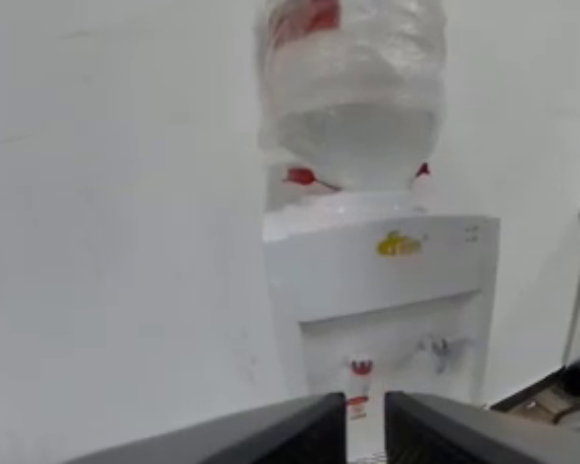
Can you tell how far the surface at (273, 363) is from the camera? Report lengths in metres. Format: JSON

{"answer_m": 0.653}

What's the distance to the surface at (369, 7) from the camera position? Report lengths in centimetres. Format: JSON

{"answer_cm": 29.9}

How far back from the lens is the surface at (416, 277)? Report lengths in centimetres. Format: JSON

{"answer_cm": 32.6}

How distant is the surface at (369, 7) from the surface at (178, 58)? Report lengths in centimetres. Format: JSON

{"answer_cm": 35.4}

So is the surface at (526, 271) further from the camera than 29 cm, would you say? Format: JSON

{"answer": true}

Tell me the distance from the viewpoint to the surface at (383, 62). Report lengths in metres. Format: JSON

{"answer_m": 0.315}

